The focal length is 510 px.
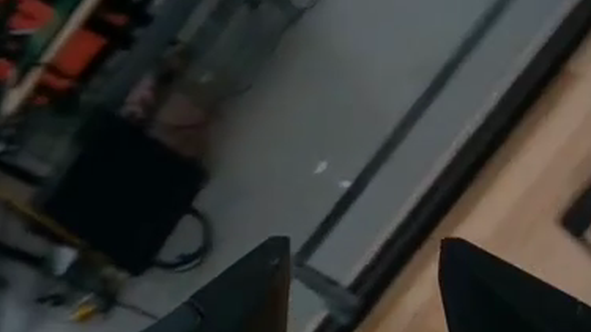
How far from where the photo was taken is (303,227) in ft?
6.056

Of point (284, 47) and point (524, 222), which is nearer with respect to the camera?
point (524, 222)

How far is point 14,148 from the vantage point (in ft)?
8.945

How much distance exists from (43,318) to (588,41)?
317.8cm

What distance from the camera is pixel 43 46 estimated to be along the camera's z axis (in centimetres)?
242.2

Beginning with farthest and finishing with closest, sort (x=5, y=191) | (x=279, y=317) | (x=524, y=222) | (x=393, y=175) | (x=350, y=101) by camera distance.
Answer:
(x=5, y=191), (x=350, y=101), (x=393, y=175), (x=524, y=222), (x=279, y=317)

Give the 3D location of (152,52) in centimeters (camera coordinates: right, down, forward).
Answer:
(-72.9, -57.9, 265.4)

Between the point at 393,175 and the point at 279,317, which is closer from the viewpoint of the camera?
the point at 279,317

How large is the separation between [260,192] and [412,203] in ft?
5.710

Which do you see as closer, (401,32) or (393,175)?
(393,175)

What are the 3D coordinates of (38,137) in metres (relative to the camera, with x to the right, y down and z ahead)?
(-1.318, -0.145, 2.688)

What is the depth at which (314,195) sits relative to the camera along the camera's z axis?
1.894m

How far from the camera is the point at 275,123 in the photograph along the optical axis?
2333mm

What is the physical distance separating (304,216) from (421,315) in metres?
1.502

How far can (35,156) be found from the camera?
108.44 inches

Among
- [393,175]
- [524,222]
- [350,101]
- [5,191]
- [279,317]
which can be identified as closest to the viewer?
[279,317]

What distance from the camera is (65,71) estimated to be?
2880 millimetres

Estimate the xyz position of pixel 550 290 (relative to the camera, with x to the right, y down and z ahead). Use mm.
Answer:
(40, 19, 77)

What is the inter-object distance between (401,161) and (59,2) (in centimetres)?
197.7

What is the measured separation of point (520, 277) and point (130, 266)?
2.287m

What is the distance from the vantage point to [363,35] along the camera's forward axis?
2.220m

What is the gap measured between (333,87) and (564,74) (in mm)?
1803

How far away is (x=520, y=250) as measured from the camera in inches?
13.39
